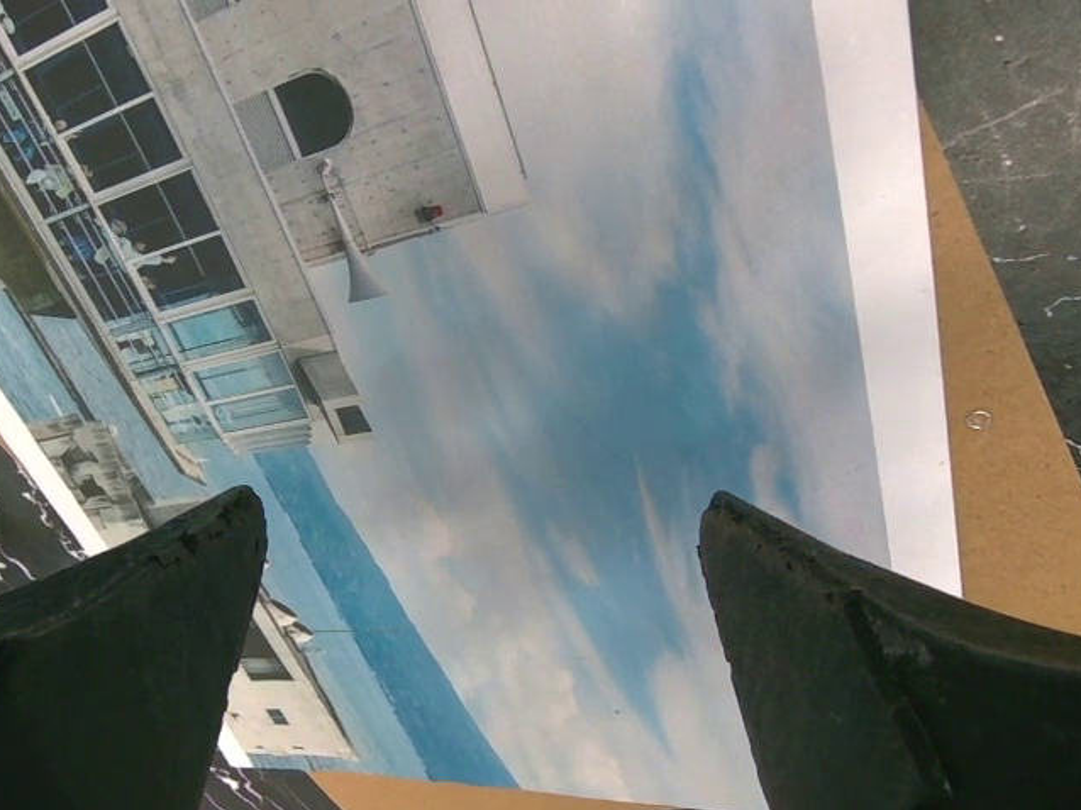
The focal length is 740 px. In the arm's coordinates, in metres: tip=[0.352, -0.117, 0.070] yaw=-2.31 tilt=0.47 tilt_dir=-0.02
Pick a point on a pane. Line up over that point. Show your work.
Pane: at (227, 329)
Where the gripper would land: (540, 396)
Error right in the picture ≈ -0.092 m
Error up in the picture ≈ 0.006 m
Picture right, in the arm's axes = (cos(yaw), sin(yaw)) = (cos(-2.31), sin(-2.31)) = (-0.674, -0.739)
Picture up, in the arm's axes = (-sin(yaw), cos(yaw)) = (0.739, -0.674)
Move = error right × picture right + error up × picture up = -0.092 × (-0.674, -0.739) + 0.006 × (0.739, -0.674) = (0.066, 0.064) m
Target = tip + move = (0.352, -0.117) + (0.066, 0.064) = (0.418, -0.053) m
Length of the move = √(0.066² + 0.064²) = 0.092 m
Lined up to begin with (within 0.02 m)? 0.092 ≥ 0.02, so no
